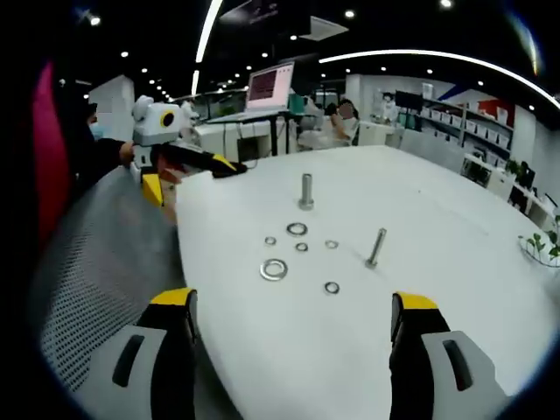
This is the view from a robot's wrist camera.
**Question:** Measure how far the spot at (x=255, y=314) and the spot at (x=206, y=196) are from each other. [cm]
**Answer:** About 32.6 centimetres, straight-line.

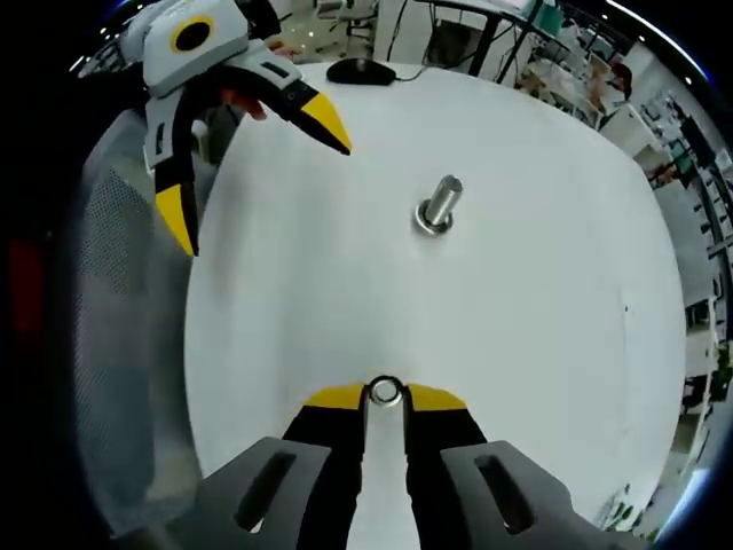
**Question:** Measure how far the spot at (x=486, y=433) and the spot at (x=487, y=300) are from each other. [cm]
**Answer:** About 13.0 centimetres, straight-line.

